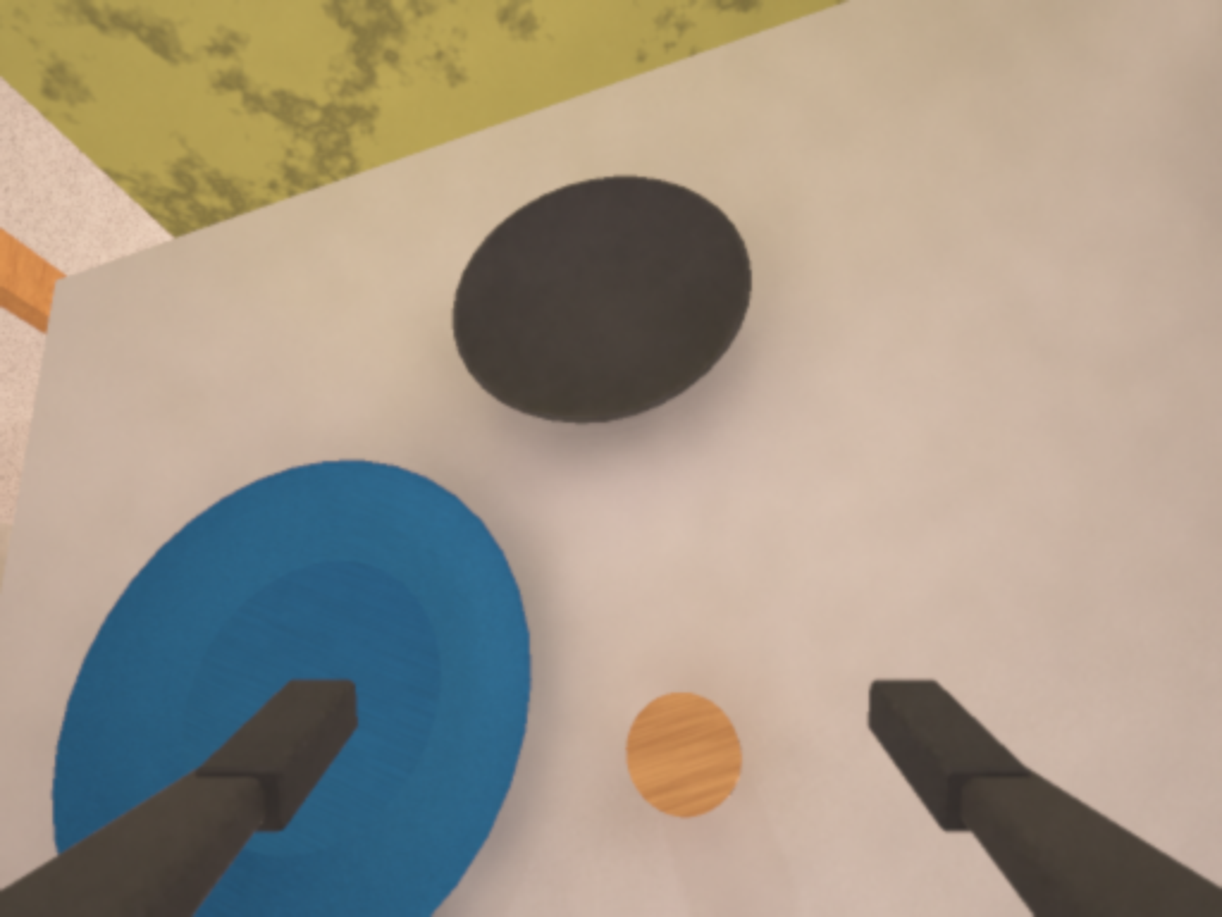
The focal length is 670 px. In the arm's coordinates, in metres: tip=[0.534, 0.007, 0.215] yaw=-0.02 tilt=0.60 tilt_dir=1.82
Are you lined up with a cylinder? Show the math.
Cylinder: at (683, 755)
Going straight down, the gripper lands at: (686, 742)
Offset right in the image ≈ -0.001 m
Offset up in the image ≈ -0.004 m
Image right, in the arm's axes = (cos(yaw), sin(yaw)) = (cos(-0.02), sin(-0.02)) = (1.000, -0.020)
Image up, in the arm's axes = (-sin(yaw), cos(yaw)) = (0.020, 1.000)
Move = offset right × image right + offset up × image up = -0.001 × (1.000, -0.020) + (-0.004) × (0.020, 1.000) = (-0.001, -0.004) m
Goal = tip + move = (0.534, 0.007) + (-0.001, -0.004) = (0.533, 0.003) m
Distance to move = √((-0.001)² + (-0.004)²) = 0.004 m
Lined up (within 0.02 m)? 0.004 < 0.02, so yes
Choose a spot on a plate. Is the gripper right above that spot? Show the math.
Plate: at (316, 610)
Going straight down, the gripper lands at: (686, 742)
Offset right in the image ≈ -0.181 m
Offset up in the image ≈ 0.063 m
Image right, in the arm's axes = (cos(yaw), sin(yaw)) = (cos(-0.02), sin(-0.02)) = (1.000, -0.020)
Image up, in the arm's axes = (-sin(yaw), cos(yaw)) = (0.020, 1.000)
Move = offset right × image right + offset up × image up = -0.181 × (1.000, -0.020) + 0.063 × (0.020, 1.000) = (-0.180, 0.067) m
Goal = tip + move = (0.534, 0.007) + (-0.180, 0.067) = (0.354, 0.074) m
Distance to move = √((-0.180)² + 0.067²) = 0.192 m
Lined up (within 0.02 m)? 0.192 ≥ 0.02, so no
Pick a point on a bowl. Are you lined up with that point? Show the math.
Bowl: at (602, 299)
Going straight down, the gripper lands at: (686, 742)
Offset right in the image ≈ -0.039 m
Offset up in the image ≈ 0.231 m
Image right, in the arm's axes = (cos(yaw), sin(yaw)) = (cos(-0.02), sin(-0.02)) = (1.000, -0.020)
Image up, in the arm's axes = (-sin(yaw), cos(yaw)) = (0.020, 1.000)
Move = offset right × image right + offset up × image up = -0.039 × (1.000, -0.020) + 0.231 × (0.020, 1.000) = (-0.034, 0.232) m
Goal = tip + move = (0.534, 0.007) + (-0.034, 0.232) = (0.500, 0.239) m
Distance to move = √((-0.034)² + 0.232²) = 0.234 m
Lined up (within 0.02 m)? 0.234 ≥ 0.02, so no
